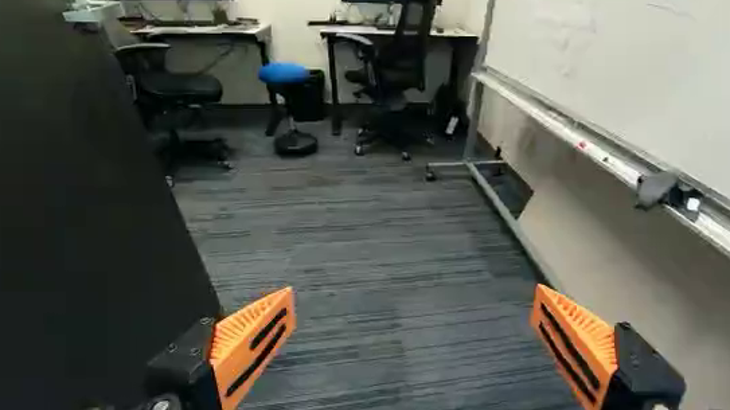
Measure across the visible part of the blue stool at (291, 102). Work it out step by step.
Actual size ≈ 61.0 cm
Edge pixels: (291, 63), (291, 155)
Apparent size = 155 - 63 = 92 px
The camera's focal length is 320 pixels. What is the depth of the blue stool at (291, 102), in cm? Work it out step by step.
Distance = focal length * actual size / apparent size = 320 * 61.0 / 92 = 212.2 cm
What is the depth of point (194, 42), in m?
2.710
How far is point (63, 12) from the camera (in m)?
0.467
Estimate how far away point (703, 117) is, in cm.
68.9
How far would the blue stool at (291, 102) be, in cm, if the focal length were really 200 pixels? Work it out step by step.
Distance = focal length * actual size / apparent size = 200 * 61.0 / 92 = 132.6 cm
